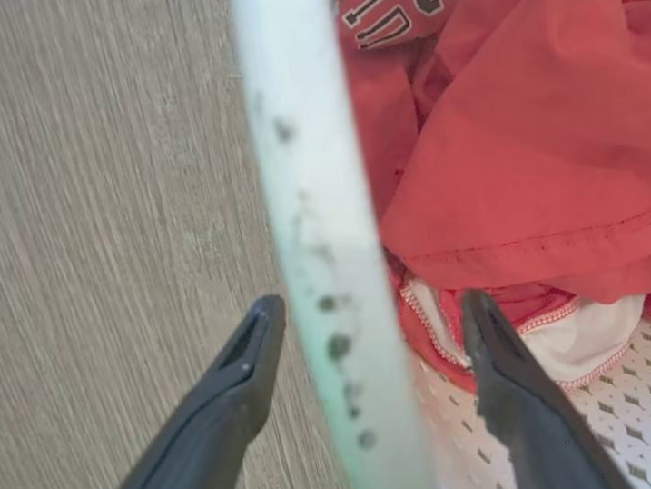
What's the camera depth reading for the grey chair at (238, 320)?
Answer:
Grey chair not found.
